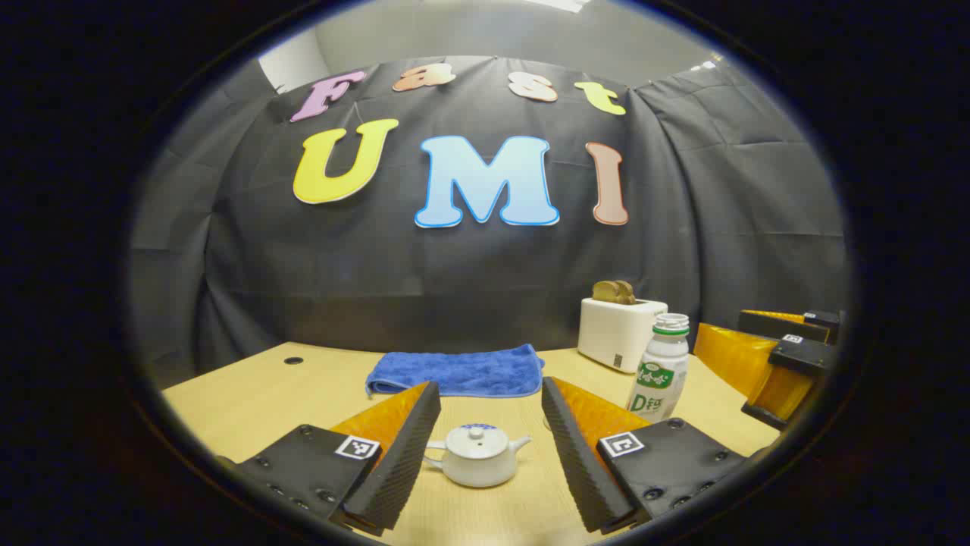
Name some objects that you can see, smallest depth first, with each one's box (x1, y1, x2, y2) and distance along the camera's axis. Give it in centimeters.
- white plastic bottle: [627, 313, 689, 422]; 17.5 cm
- blue towel: [365, 344, 544, 397]; 46.8 cm
- white toaster: [577, 298, 668, 374]; 48.0 cm
- yellow letter U: [293, 119, 399, 204]; 52.2 cm
- blue letter M: [415, 136, 559, 228]; 62.8 cm
- brown letter I: [585, 142, 628, 225]; 67.6 cm

